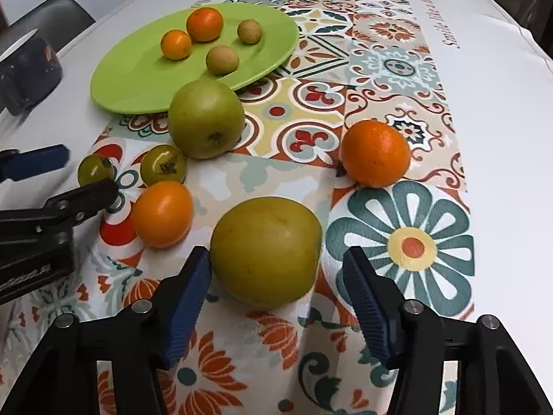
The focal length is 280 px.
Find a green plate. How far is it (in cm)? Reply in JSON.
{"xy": [134, 80], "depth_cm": 24.1}
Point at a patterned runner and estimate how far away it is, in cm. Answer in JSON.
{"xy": [292, 380], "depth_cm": 10.4}
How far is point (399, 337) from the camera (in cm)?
6.4
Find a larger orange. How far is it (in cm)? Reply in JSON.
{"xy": [205, 23], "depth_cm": 25.1}
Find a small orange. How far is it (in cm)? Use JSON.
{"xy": [376, 155], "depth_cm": 13.7}
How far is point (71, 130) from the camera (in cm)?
21.8
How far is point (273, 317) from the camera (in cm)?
12.3
